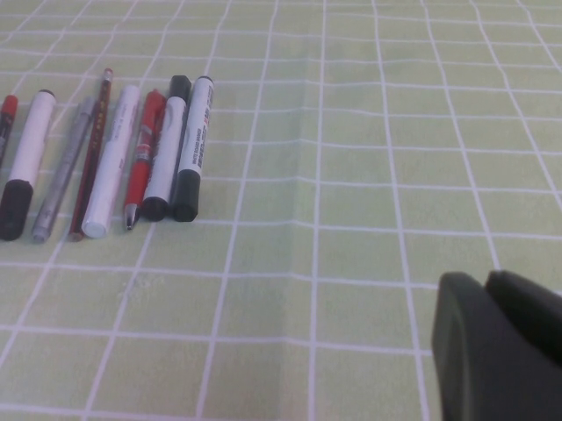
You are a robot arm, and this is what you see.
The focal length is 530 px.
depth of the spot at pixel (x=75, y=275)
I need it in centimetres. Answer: Looks like 28.1 cm.
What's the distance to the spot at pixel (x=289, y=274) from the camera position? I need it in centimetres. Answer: About 27.7 cm.
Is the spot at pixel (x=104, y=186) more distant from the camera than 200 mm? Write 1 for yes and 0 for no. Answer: 1
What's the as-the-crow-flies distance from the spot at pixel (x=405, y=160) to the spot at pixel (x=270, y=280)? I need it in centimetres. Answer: About 13.2 cm, straight-line.
